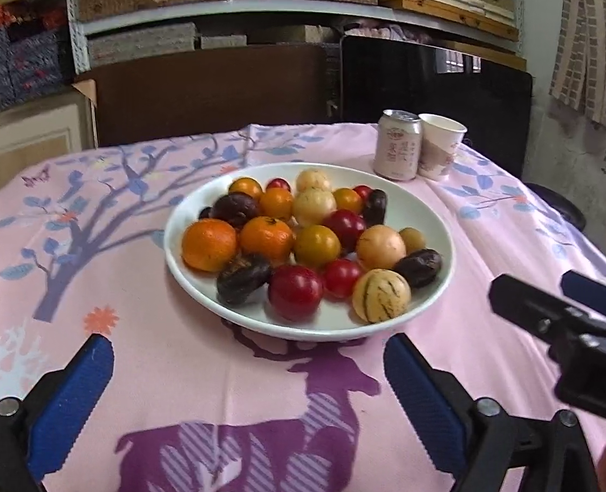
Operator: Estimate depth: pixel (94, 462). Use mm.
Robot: Seen from the camera, pixel (94, 462) lies at a depth of 134 millimeters.
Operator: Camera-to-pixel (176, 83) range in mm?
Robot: The image puts pixel (176, 83) at a depth of 972 millimeters.
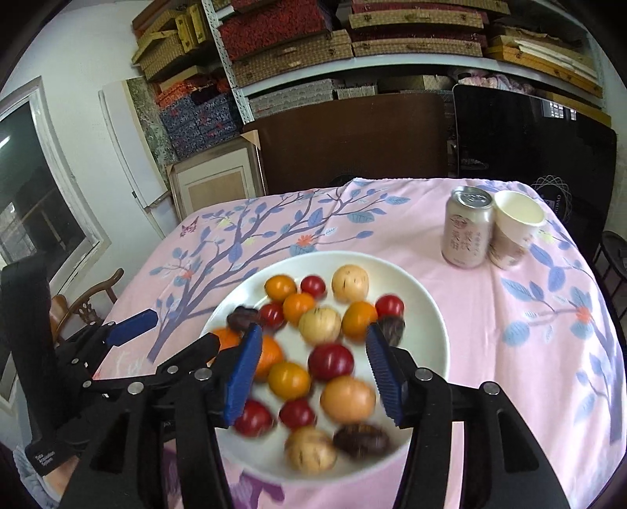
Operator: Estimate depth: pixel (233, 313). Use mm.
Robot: Seen from the camera, pixel (233, 313) lies at a depth of 230 millimeters.
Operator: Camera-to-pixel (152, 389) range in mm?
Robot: The image puts pixel (152, 389) at a depth of 64 millimeters.
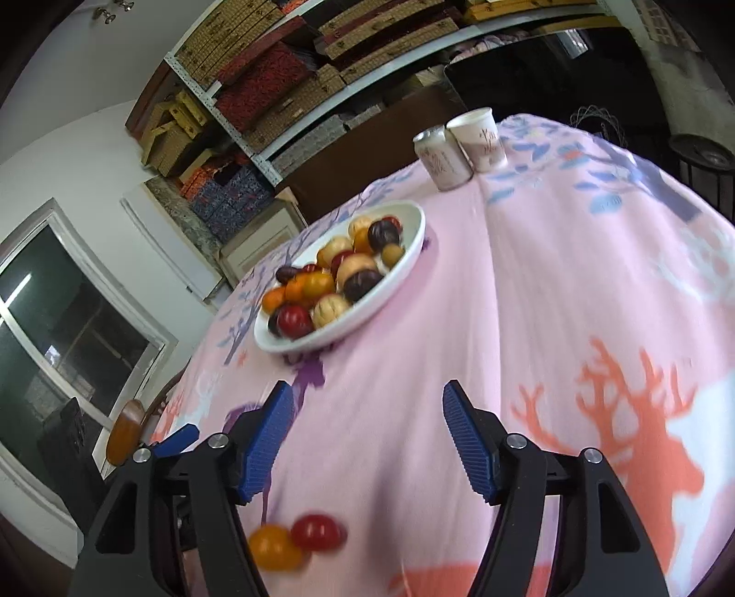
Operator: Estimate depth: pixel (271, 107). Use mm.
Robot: Seen from the camera, pixel (271, 107) lies at a depth of 935 millimeters.
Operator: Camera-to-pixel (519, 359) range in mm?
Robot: The image puts pixel (519, 359) at a depth of 151 millimeters.
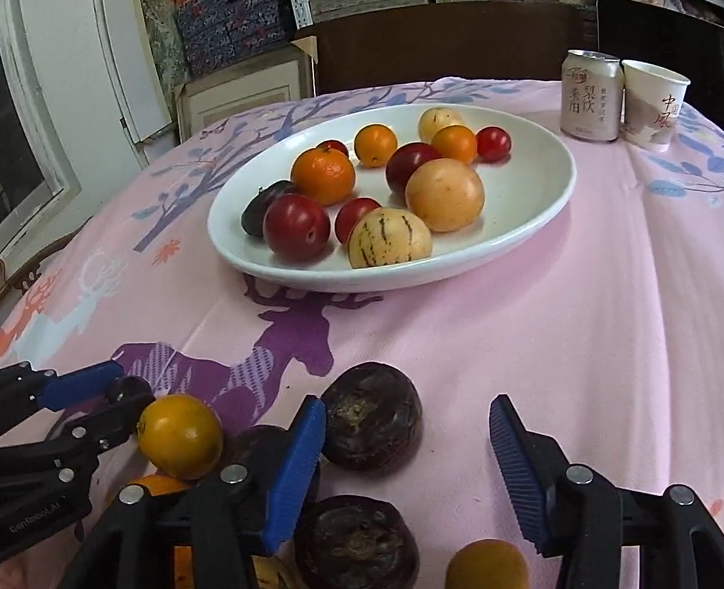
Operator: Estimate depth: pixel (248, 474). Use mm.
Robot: Seen from the camera, pixel (248, 474) lies at a depth of 74 millimeters.
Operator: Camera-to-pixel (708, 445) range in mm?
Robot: The image puts pixel (708, 445) at a depth of 86 millimeters.
